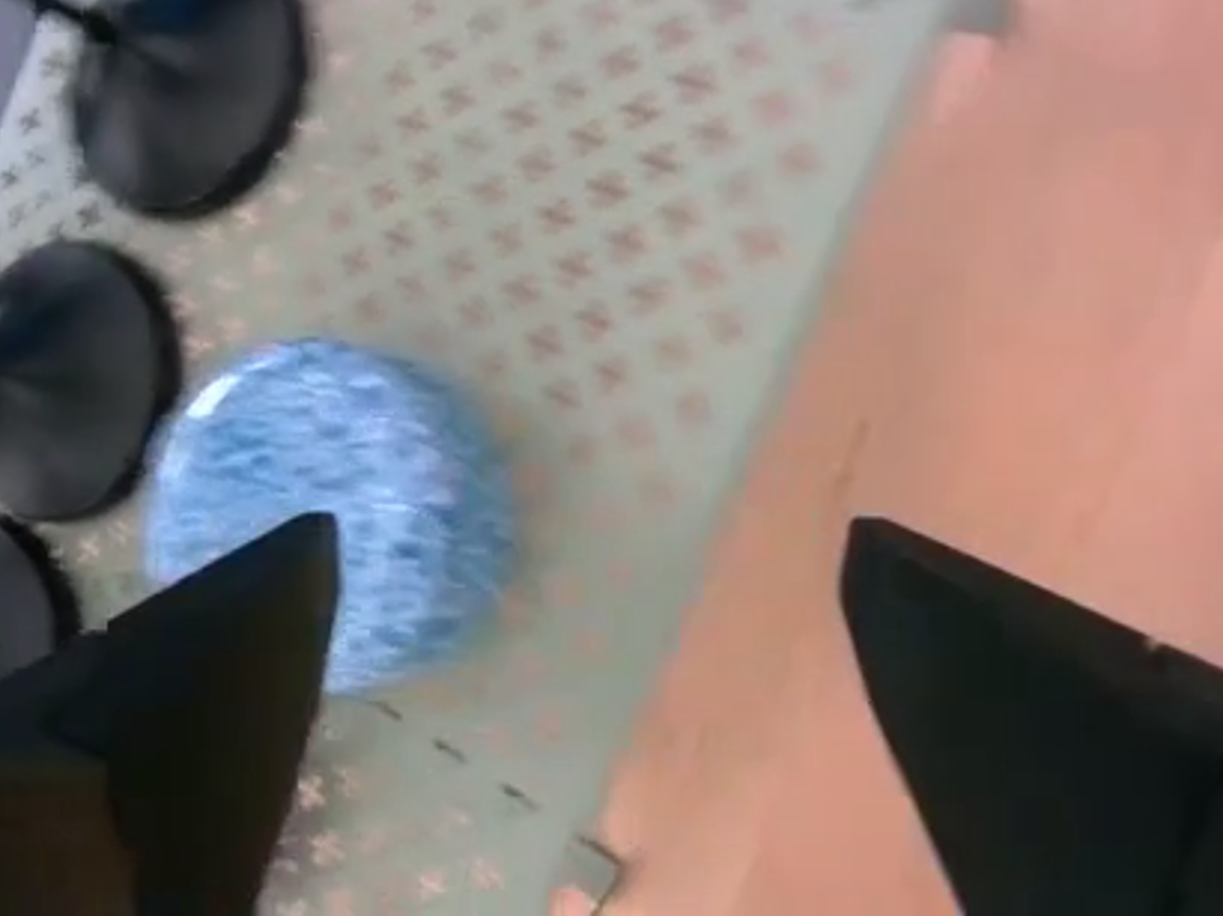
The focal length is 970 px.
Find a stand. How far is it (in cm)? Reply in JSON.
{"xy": [61, 374], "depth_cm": 21.7}
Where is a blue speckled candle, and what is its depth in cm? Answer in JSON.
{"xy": [326, 428], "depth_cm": 16.2}
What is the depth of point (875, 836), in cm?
27.9
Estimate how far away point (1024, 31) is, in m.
0.284
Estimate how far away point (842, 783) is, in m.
0.284
